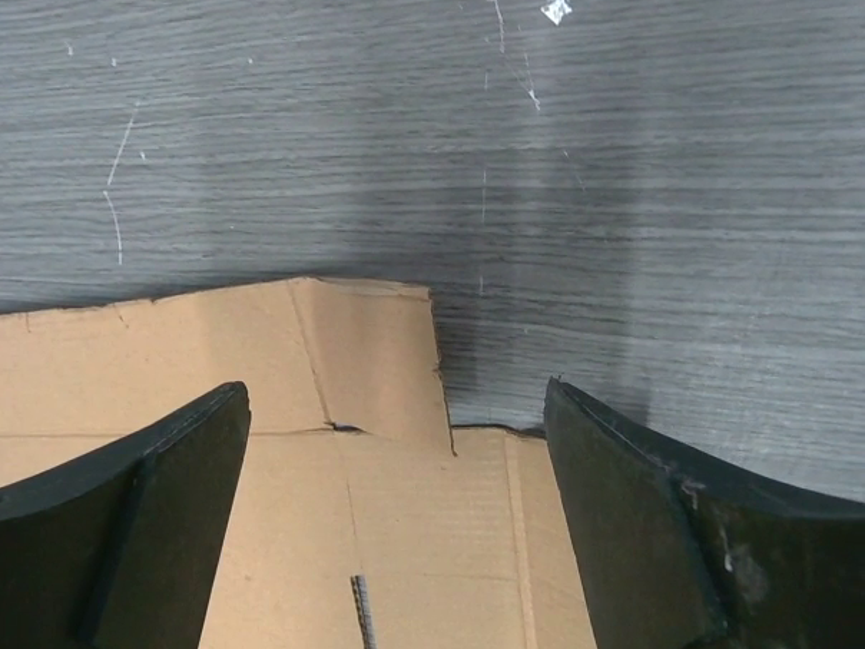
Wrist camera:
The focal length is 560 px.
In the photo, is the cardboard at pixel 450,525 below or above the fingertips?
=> below
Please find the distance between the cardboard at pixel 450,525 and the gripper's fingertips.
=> 8.1 centimetres
